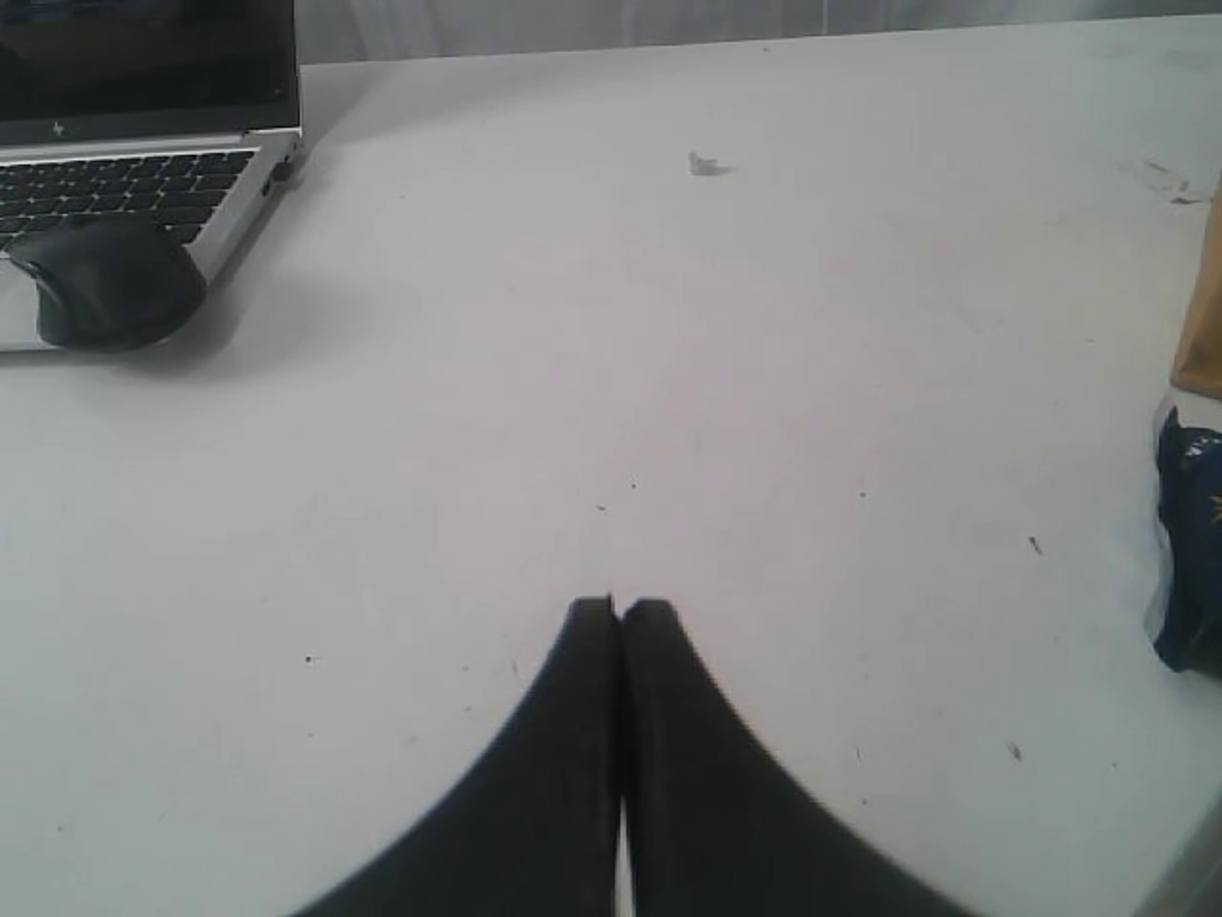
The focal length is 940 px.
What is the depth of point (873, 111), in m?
0.549
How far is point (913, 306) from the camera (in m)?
0.397
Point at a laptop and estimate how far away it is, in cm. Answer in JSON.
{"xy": [155, 109], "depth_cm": 53.3}
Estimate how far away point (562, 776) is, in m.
0.077
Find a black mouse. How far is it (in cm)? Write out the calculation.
Position in the image: (121, 285)
Edge pixels: (38, 310), (185, 252)
Apparent span = √((185 − 38)² + (310 − 252)²) = 158 px
Physical span ≈ 6.2 cm
Depth = focal length × physical span ÷ apparent span = 940 × 6.2 ÷ 158 = 36.9 cm
